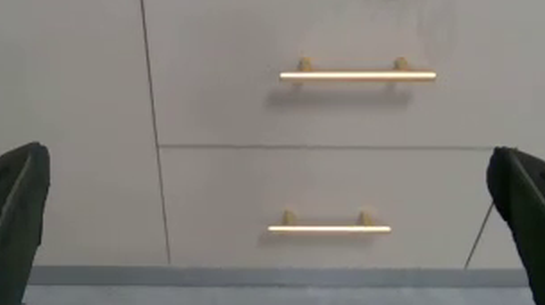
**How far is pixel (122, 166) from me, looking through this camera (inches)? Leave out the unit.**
25.9

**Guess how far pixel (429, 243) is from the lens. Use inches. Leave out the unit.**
31.5

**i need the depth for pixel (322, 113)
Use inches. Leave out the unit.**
24.5

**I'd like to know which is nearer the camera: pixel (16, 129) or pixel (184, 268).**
pixel (16, 129)

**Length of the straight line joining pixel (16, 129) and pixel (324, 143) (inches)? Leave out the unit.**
13.2

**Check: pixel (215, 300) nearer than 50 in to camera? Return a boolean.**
true

